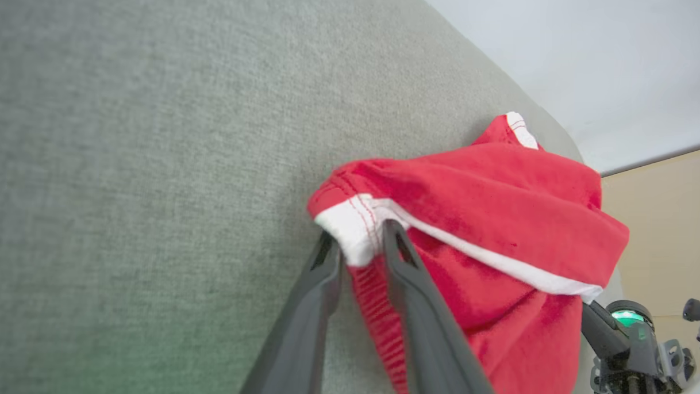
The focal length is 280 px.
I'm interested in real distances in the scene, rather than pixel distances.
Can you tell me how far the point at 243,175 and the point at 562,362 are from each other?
0.181 meters

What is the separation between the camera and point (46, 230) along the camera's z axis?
0.068 meters

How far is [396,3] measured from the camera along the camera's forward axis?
224 mm

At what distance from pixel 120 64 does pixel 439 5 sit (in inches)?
21.52

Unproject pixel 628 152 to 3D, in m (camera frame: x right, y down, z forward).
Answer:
(1.086, -0.174, 1.042)

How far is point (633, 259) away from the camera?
0.998 m

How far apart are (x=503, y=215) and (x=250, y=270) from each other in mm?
114

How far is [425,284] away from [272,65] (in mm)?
107

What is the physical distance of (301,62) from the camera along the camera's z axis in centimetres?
13.1

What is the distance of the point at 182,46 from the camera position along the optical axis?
0.327 ft

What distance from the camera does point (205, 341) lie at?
0.275ft

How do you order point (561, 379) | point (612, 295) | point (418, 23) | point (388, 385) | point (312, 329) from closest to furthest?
point (312, 329) → point (388, 385) → point (561, 379) → point (418, 23) → point (612, 295)

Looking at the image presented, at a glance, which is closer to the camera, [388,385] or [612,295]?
[388,385]

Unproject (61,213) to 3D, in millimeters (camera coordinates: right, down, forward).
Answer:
(-74, 4, 71)

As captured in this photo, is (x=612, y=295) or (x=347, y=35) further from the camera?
(x=612, y=295)

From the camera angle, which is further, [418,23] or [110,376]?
[418,23]

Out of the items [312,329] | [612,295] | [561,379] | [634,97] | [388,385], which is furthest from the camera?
[634,97]

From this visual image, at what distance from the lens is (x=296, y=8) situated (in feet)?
0.465

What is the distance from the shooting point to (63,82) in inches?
3.01

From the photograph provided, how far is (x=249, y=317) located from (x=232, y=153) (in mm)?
55

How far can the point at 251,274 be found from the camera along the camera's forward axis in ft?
0.310

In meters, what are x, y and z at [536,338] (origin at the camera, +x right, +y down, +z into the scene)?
(0.096, 0.073, 0.144)

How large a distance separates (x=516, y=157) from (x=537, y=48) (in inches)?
23.05
